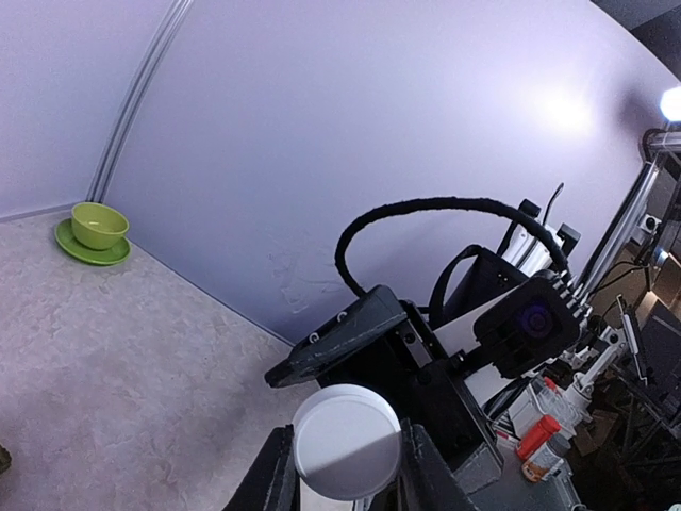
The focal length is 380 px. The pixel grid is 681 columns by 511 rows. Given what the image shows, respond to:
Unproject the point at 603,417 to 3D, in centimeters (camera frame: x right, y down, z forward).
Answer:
(215.2, 133.0, 236.8)

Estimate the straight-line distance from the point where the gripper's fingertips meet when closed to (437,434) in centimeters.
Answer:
9.9

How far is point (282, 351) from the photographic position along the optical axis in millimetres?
648

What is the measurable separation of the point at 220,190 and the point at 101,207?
24.4 centimetres

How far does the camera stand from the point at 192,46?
664 mm

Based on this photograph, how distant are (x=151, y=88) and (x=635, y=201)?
105.1cm

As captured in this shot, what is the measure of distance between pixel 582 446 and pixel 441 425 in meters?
3.084

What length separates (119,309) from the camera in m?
0.494

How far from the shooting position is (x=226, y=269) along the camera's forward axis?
75.8cm

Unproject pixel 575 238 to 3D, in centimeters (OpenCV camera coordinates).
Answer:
(30.0, -2.2, 42.1)

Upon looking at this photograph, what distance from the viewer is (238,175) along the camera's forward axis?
28.05 inches

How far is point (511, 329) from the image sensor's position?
15.5cm

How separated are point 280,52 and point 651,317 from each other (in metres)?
4.627

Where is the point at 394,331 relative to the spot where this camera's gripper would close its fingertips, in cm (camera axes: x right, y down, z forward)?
(2.5, -1.3, 9.2)

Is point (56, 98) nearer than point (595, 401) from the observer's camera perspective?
Yes

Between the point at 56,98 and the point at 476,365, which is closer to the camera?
the point at 476,365

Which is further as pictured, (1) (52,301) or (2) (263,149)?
(2) (263,149)

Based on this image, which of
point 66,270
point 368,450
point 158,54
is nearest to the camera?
point 368,450

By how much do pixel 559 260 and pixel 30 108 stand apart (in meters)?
0.729

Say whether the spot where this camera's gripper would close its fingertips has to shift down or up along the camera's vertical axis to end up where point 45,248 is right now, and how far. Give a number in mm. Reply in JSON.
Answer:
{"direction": "up", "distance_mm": 63}

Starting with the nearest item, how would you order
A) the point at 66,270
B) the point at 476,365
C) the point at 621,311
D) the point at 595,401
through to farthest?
the point at 476,365
the point at 66,270
the point at 621,311
the point at 595,401

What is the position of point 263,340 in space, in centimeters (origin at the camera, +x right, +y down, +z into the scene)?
(-14.0, 14.9, 64.8)

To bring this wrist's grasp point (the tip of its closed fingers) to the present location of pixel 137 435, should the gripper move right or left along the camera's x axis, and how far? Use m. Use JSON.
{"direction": "left", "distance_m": 0.222}

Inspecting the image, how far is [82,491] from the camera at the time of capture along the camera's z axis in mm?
237

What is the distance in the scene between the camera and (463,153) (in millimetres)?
652

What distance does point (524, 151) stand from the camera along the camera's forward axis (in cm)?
63.5

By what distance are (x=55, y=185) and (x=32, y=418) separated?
531 millimetres
